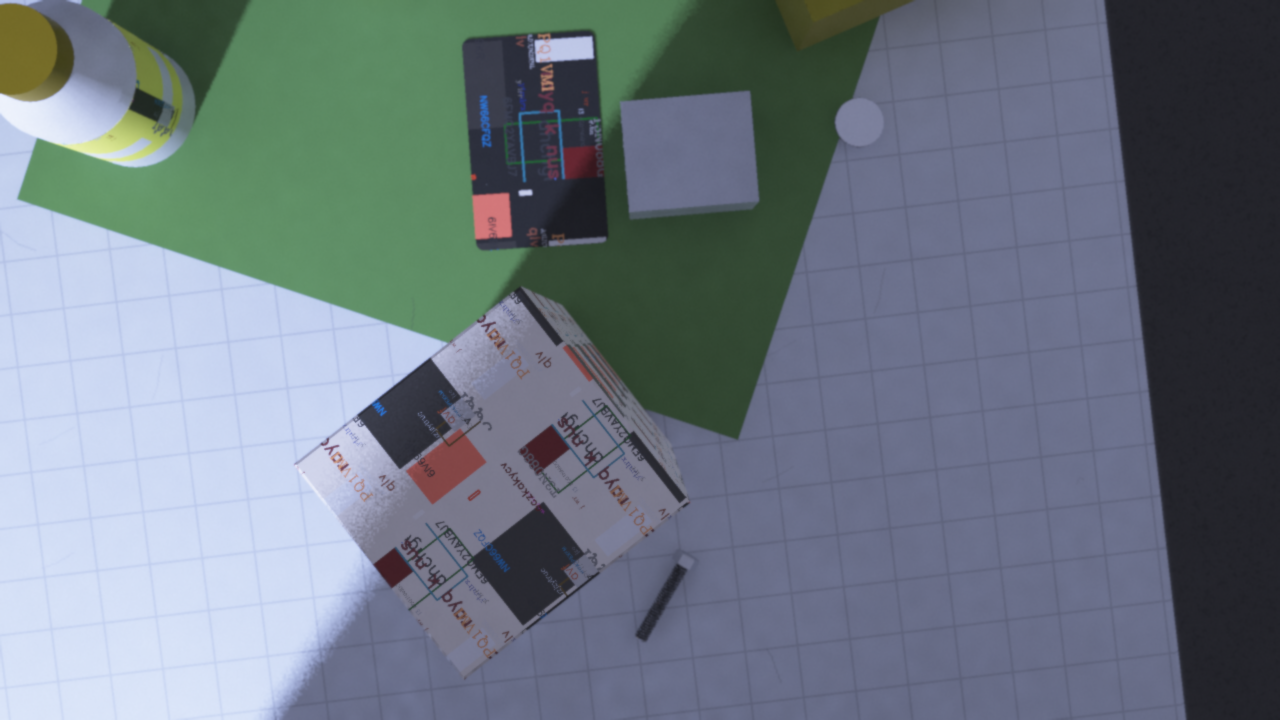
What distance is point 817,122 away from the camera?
0.529 metres

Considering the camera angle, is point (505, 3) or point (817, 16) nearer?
point (817, 16)

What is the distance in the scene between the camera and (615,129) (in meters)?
0.528

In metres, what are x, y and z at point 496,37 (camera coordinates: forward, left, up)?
(0.527, 0.058, 0.131)

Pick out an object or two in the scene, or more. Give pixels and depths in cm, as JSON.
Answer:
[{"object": "box", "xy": [498, 477], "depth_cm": 33.8}, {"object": "block", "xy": [689, 155], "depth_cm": 49.8}]

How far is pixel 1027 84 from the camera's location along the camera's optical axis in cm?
52.9

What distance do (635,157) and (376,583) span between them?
0.665 feet

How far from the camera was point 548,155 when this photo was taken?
0.528 meters

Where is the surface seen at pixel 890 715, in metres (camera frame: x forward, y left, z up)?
(0.533, -0.103, -0.146)

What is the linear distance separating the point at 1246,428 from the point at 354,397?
35.11 inches

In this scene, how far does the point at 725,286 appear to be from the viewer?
53.0 centimetres

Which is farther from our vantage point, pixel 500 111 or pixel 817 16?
pixel 500 111

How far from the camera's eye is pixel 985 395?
0.531 metres

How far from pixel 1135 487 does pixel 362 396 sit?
0.319 m

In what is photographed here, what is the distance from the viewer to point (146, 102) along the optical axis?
47.8cm

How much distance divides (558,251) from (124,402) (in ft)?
0.616

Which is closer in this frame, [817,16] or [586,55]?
[817,16]

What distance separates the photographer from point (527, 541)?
0.338 metres
